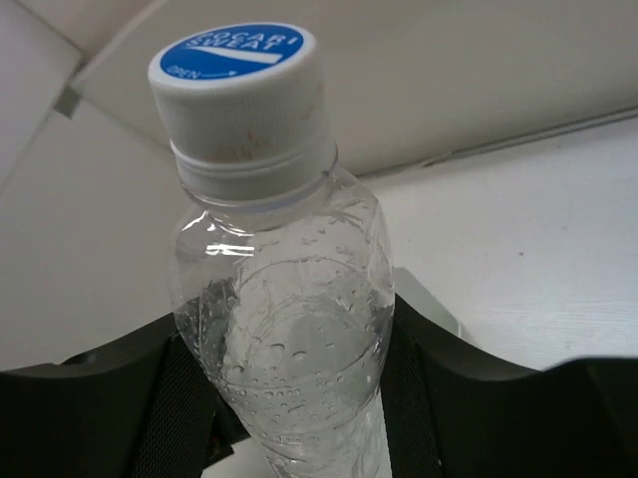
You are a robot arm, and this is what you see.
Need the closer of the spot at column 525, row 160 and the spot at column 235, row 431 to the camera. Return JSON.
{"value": "spot at column 235, row 431"}

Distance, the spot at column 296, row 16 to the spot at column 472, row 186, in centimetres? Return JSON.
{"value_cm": 42.4}

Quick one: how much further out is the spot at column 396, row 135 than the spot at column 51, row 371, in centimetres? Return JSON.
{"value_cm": 71.1}

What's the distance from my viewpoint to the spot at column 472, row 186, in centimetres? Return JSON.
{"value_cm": 73.0}

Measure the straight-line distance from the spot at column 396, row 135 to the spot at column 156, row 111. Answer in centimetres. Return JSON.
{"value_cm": 51.4}

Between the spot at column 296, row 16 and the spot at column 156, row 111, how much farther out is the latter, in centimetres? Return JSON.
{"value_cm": 26.4}

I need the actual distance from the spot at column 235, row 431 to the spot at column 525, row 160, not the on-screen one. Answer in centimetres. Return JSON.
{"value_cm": 65.7}

